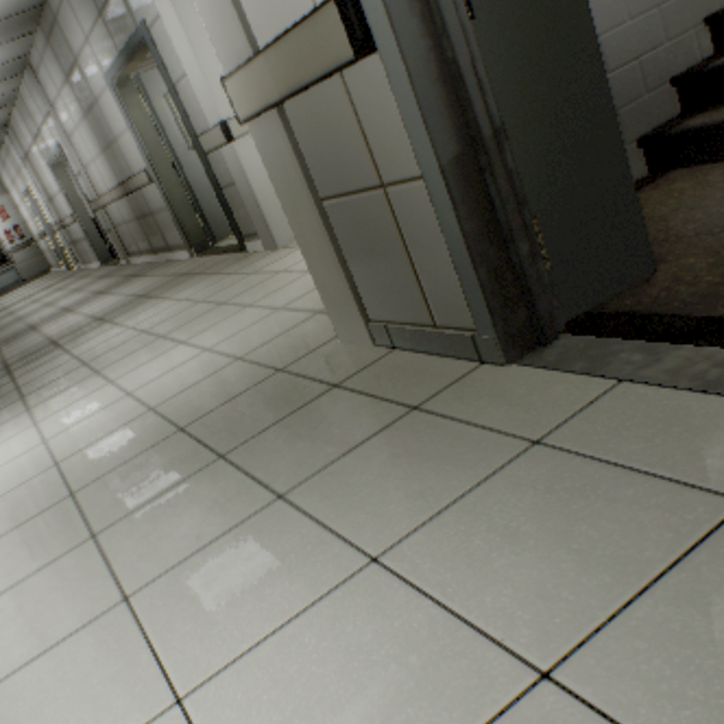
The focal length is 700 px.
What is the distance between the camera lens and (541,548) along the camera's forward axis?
1380 mm

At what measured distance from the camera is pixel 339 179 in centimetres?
245

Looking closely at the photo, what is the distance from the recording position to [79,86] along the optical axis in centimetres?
862

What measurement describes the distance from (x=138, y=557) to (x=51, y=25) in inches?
335

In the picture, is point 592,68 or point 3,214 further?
point 3,214

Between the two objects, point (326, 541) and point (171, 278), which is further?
point (171, 278)

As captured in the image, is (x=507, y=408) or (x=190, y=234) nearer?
(x=507, y=408)

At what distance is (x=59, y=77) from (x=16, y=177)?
931 cm

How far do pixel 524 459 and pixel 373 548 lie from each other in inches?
16.4

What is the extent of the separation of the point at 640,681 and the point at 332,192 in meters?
1.90

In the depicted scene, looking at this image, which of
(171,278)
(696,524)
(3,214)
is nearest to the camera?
(696,524)

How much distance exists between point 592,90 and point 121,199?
876cm

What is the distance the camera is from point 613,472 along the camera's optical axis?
5.00 ft

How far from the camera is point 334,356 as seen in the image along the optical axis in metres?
2.90

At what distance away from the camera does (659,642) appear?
1098mm

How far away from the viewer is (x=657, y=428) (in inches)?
63.5

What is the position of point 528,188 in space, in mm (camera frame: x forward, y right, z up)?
(2163, 474, 503)

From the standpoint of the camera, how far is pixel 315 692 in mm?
1229

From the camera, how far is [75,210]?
1289cm

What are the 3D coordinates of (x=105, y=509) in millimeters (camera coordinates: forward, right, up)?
(2341, -909, -522)

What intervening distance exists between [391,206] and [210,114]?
4.17 meters

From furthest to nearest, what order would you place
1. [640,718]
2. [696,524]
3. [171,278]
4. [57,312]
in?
1. [57,312]
2. [171,278]
3. [696,524]
4. [640,718]

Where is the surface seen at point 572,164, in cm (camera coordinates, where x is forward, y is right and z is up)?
(220, 61, 58)
